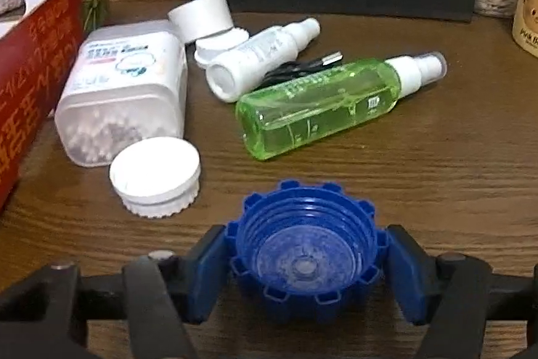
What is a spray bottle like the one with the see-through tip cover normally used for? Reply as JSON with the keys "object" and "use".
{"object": "spray bottle", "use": "spraying liquid"}
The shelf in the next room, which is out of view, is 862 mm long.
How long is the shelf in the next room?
The shelf in the next room is 862 mm long.
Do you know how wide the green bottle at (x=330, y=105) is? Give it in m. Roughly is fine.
Something like 0.03 m.
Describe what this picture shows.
A gripper holds a blue, notched cap-like object above a brown wooden table with a green spray bottle, white bottles and lids, and a clear container of cotton swabs.
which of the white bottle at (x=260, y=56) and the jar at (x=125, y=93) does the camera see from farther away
The white bottle lies farther out.
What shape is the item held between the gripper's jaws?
Round, with a notched rim
